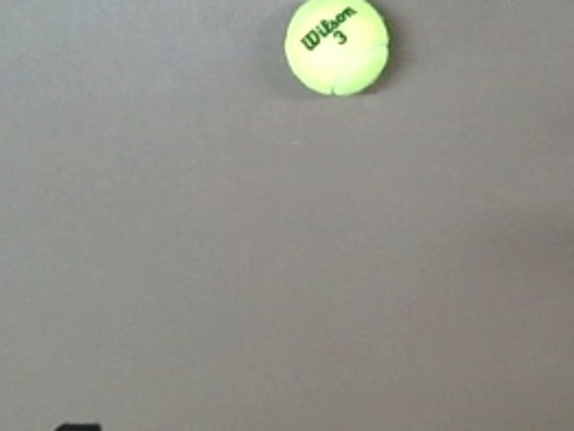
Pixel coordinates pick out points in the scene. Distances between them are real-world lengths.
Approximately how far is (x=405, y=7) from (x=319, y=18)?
0.077 metres

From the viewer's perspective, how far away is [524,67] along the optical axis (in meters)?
0.585

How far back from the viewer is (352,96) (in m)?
0.611

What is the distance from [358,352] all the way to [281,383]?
0.210ft

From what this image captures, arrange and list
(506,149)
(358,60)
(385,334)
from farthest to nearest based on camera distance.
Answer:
(385,334) → (506,149) → (358,60)

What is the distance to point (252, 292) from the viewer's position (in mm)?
653

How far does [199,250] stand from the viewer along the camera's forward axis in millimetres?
654

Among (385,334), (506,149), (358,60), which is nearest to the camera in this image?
(358,60)

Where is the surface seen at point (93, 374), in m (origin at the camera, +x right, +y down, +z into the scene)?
(-0.144, 0.120, 0.687)

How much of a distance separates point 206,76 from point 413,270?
0.207 meters

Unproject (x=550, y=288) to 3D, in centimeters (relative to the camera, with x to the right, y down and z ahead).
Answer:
(19.4, 5.4, 61.4)

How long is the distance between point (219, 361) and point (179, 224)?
108 millimetres

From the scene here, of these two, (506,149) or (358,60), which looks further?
(506,149)

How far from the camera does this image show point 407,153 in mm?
613

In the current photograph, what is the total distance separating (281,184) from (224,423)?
191 mm

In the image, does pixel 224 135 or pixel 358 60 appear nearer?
pixel 358 60

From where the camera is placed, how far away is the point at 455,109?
0.600m

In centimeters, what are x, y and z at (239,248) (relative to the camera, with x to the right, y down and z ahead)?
(-3.3, 2.4, 64.8)

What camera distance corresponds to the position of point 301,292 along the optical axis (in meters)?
0.647

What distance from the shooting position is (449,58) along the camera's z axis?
1.948 feet

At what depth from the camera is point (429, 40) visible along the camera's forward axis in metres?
0.594

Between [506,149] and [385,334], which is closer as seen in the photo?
[506,149]

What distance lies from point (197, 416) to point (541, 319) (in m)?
0.272
